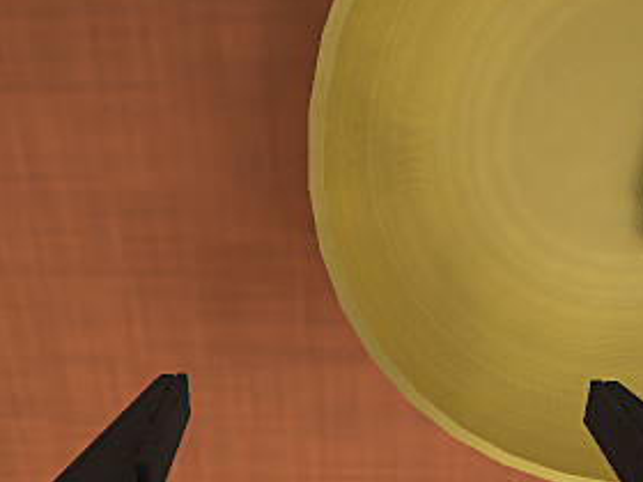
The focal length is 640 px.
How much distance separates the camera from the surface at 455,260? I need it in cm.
16 cm
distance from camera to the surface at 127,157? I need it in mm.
167 mm
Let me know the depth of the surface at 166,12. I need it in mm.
156 mm
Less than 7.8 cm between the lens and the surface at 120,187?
no
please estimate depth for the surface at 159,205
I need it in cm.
17 cm
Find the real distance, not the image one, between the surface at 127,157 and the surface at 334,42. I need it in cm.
7 cm
